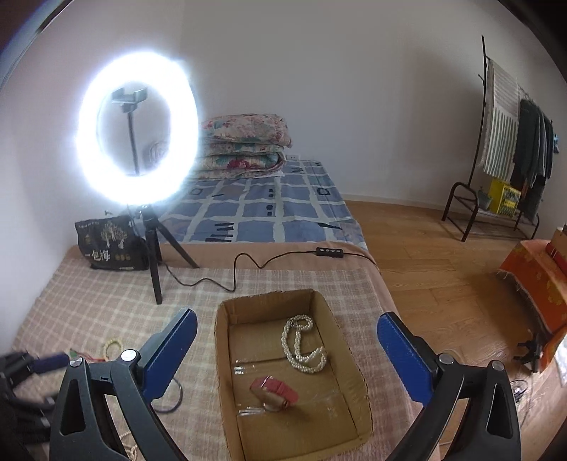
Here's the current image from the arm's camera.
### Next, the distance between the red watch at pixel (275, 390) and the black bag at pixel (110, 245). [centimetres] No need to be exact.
51 centimetres

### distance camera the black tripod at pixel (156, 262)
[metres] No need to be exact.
0.39 metres

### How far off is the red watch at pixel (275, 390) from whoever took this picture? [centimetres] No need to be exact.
22 centimetres

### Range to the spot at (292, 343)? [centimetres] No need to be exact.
33 centimetres

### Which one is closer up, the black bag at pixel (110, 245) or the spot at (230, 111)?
the black bag at pixel (110, 245)

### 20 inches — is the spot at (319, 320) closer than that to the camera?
yes

